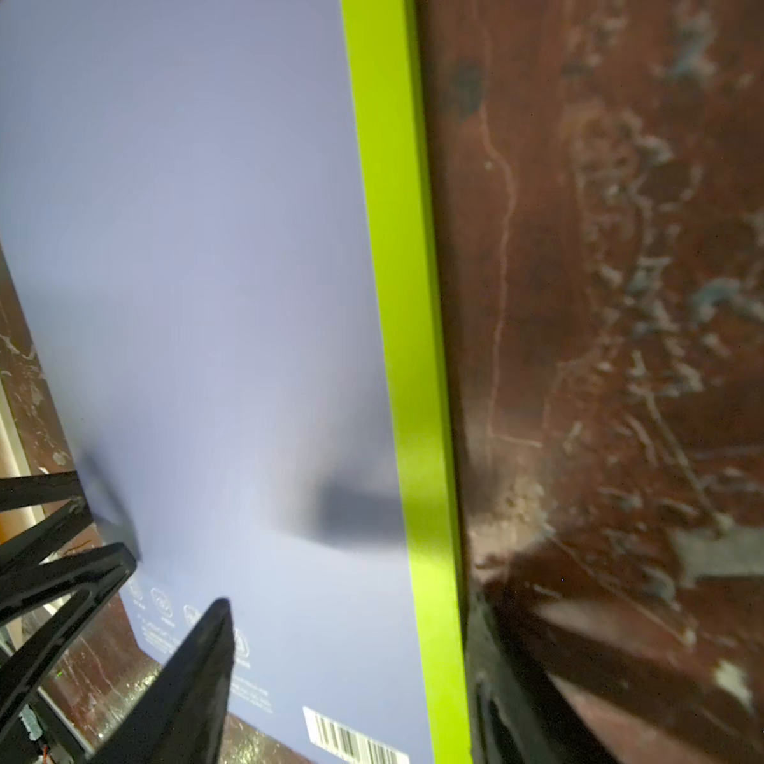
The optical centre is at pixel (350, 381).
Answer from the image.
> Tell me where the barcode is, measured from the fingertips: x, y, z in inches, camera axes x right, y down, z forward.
(-0.2, 2.2, 1.6)
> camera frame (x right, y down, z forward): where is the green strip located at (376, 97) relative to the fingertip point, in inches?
(0.2, -3.7, -1.0)
